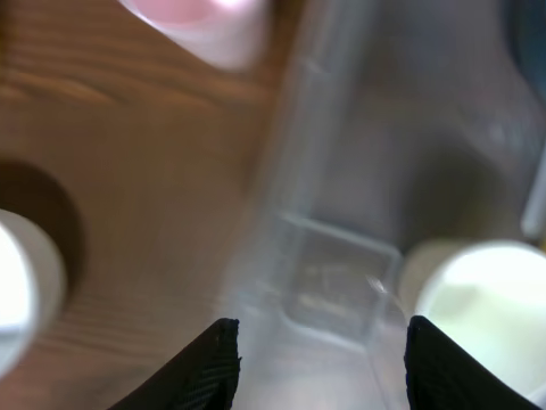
claw tip to the cup at pixel (513, 337) distance = 145 millimeters
